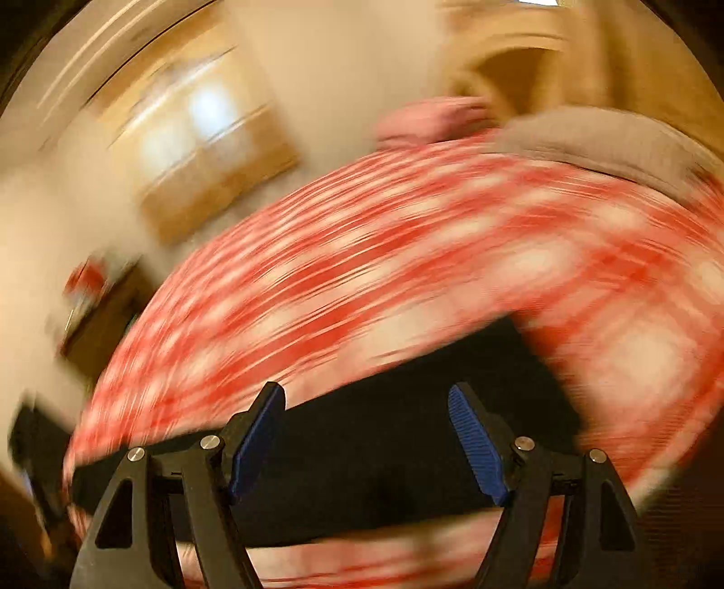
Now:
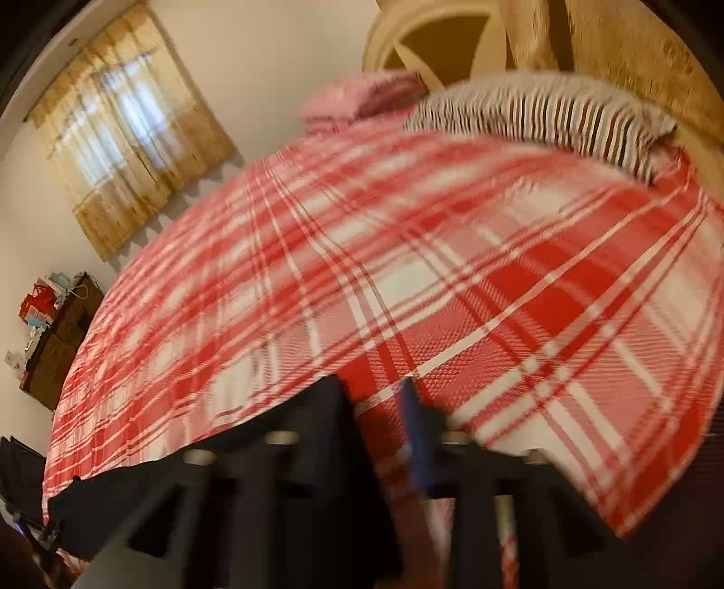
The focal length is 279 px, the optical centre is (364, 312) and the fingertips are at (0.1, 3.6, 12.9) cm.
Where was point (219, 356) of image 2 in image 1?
[354, 317]
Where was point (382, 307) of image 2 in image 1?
[522, 280]
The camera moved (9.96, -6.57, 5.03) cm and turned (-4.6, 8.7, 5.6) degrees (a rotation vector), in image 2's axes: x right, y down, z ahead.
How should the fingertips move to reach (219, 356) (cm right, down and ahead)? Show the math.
Match in image 1: (354, 317)
Lens distortion: too large to triangulate
Depth ≈ 28.0 cm
Right of the camera ≈ -16.3 cm
Down from the camera ≈ 4.9 cm
Offset = (right, down, depth) − fingertips = (-16.3, 4.9, 28.0) − (0.1, 3.6, 12.9) = (-16.4, 1.3, 15.1) cm
Between the fingers? no
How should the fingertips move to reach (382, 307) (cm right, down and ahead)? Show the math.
Match in image 1: (522, 280)
Lens distortion: too large to triangulate
Depth ≈ 20.8 cm
Right of the camera = (x − centre x) × depth / focal length = (382 − 364) × 20.8 / 279 = 1.3 cm
Down from the camera = (y − centre y) × depth / focal length = (307 − 312) × 20.8 / 279 = -0.4 cm
Offset = (right, down, depth) − fingertips = (1.3, -0.4, 20.8) − (0.1, 3.6, 12.9) = (1.2, -4.0, 7.9) cm
Between the fingers? no
